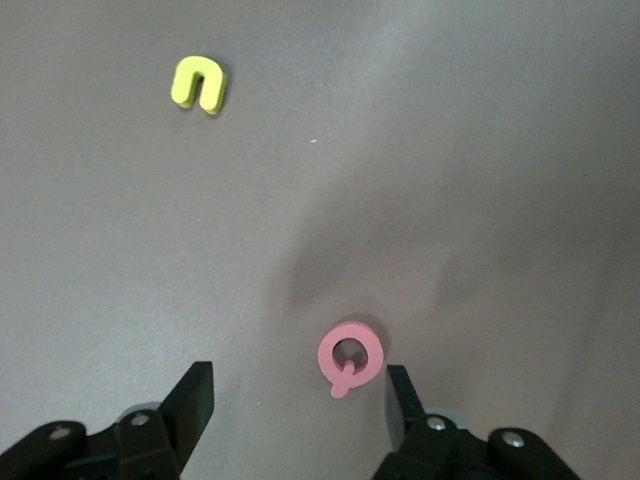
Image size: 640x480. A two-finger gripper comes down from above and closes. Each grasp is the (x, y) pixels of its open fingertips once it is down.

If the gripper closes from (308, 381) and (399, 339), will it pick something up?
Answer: Yes

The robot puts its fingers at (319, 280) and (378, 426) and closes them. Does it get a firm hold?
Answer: Yes

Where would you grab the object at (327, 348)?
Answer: [[298, 359], [402, 348]]

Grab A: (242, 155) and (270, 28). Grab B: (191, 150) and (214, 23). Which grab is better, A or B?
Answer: B

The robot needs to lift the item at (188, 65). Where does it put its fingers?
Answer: [[156, 76], [246, 97]]

